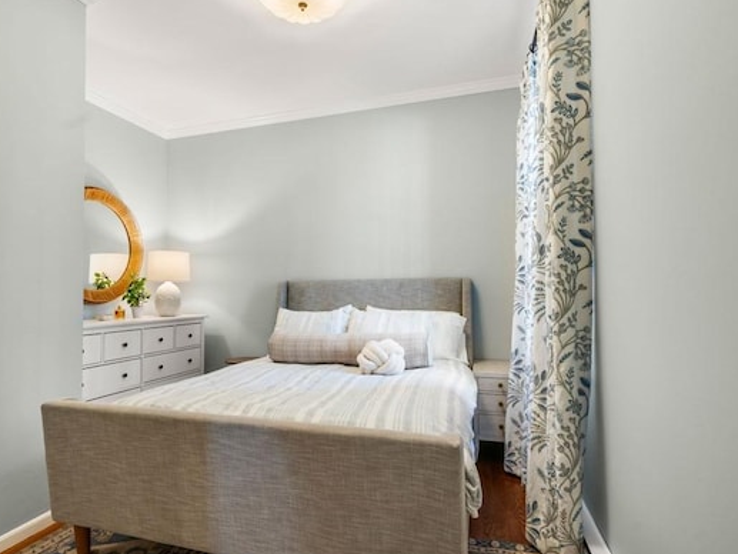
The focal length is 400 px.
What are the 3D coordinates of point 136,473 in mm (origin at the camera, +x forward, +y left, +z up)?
(1418, 860, -725)

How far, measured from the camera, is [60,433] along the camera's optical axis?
59.4 inches

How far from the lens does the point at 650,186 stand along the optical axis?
107 cm

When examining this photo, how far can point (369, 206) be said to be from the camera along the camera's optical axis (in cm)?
337

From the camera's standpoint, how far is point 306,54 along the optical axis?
8.81 feet

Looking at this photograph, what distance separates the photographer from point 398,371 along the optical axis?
7.59 ft

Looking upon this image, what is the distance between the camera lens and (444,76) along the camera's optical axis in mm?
3056

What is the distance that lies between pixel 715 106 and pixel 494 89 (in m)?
2.62

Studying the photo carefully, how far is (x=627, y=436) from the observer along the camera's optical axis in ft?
4.00

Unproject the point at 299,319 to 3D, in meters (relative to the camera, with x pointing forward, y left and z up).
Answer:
(3.11, 0.55, -0.33)

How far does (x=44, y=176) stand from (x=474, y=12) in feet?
7.96

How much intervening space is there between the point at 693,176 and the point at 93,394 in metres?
3.11

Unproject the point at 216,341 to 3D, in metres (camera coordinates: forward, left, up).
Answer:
(3.72, 1.45, -0.62)

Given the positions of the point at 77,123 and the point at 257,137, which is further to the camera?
the point at 257,137

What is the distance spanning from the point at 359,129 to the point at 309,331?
176cm

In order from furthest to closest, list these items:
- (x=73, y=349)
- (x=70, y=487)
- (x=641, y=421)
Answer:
(x=73, y=349)
(x=70, y=487)
(x=641, y=421)

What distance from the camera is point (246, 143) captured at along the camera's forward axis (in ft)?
12.1

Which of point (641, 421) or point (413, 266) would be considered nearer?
point (641, 421)

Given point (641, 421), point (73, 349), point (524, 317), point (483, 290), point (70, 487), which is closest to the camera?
point (641, 421)

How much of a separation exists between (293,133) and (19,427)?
284 centimetres

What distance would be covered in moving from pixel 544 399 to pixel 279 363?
1.65 m

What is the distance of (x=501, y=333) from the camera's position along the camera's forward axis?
10.2 ft
